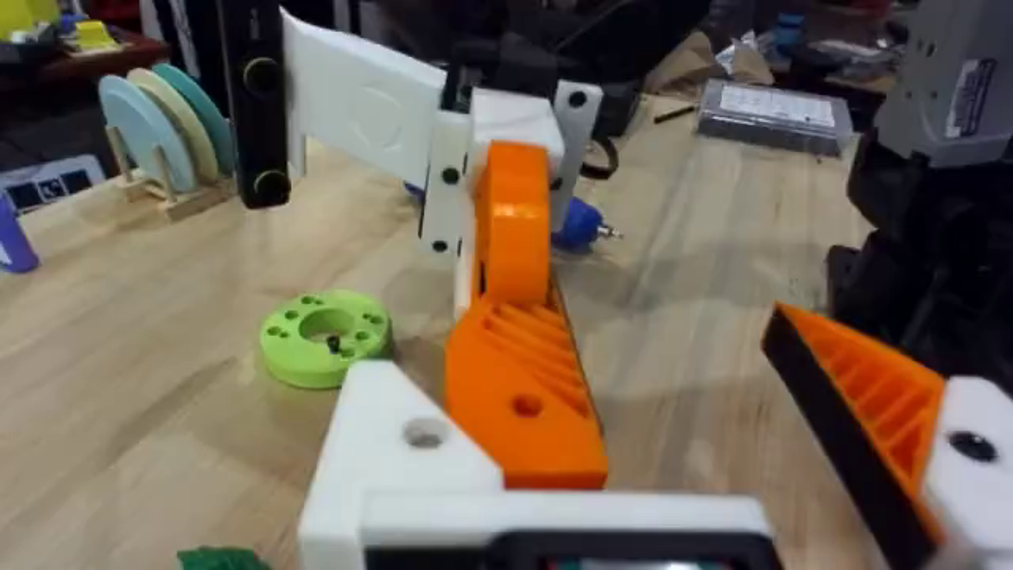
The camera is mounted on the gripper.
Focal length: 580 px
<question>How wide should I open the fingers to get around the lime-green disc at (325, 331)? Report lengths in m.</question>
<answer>0.08 meters</answer>
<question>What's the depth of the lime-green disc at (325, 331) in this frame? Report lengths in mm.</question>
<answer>425 millimeters</answer>
